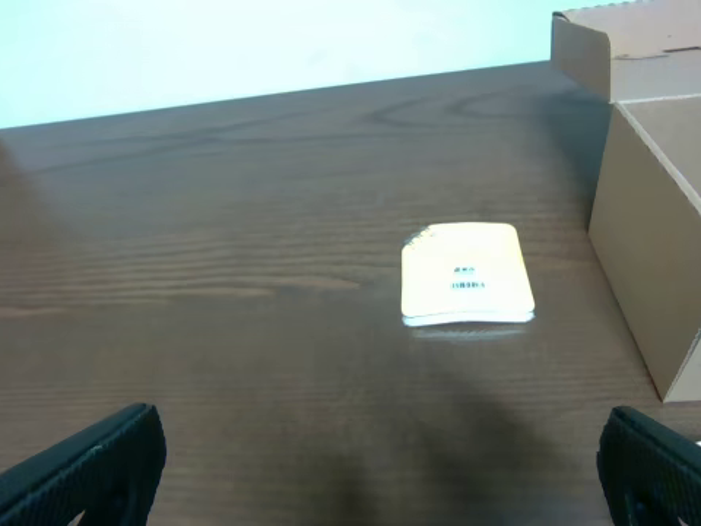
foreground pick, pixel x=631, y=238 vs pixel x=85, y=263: pixel x=631, y=238
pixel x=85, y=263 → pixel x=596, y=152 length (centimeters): 43.9
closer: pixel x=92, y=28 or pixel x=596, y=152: pixel x=596, y=152
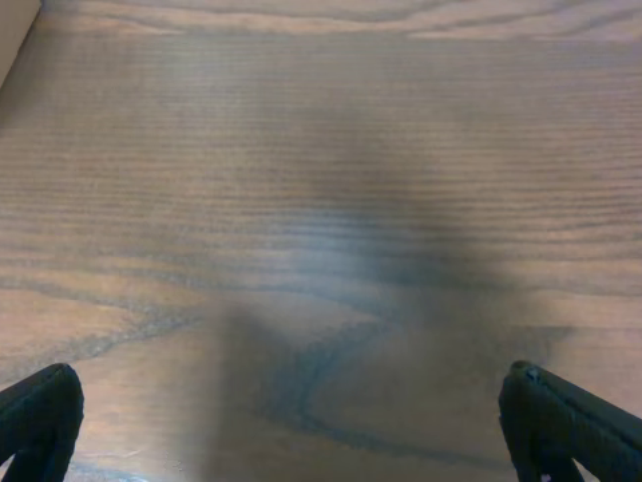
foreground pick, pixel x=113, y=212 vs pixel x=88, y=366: pixel x=88, y=366
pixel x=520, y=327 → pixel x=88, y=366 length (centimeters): 18.0
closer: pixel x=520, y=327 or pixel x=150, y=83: pixel x=520, y=327
